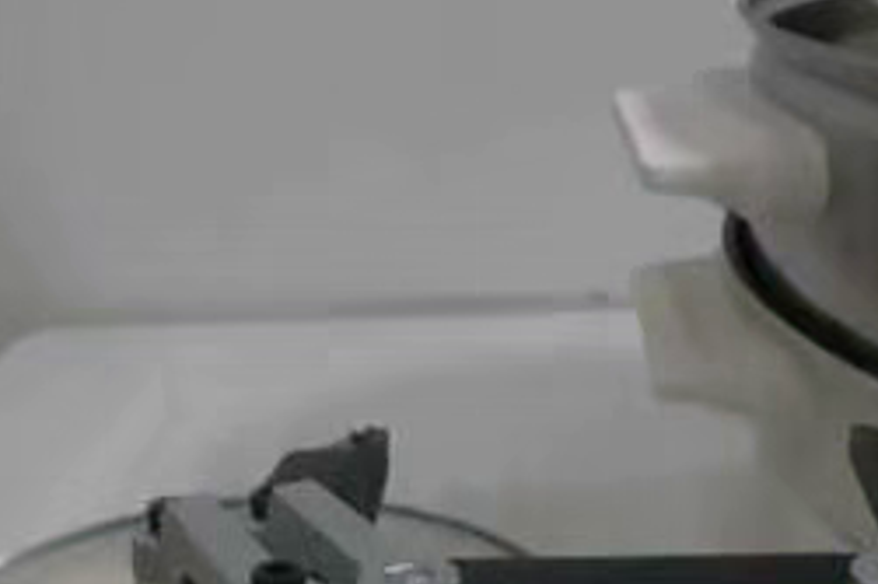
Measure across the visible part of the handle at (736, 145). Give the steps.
Actual size ≈ 4.9 cm
Endpoints: (627, 145), (823, 145)
Size in the image = 823 - 627 = 196 px
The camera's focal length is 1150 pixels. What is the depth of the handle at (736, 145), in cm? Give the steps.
Distance from the camera = focal length * actual size / size in the image = 1150 * 4.9 / 196 = 28.8 cm
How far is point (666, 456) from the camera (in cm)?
51.4
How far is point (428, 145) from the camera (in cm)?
64.4
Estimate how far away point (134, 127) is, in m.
0.633
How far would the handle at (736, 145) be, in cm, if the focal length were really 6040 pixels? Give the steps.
Distance from the camera = focal length * actual size / size in the image = 6040 * 4.9 / 196 = 151.0 cm
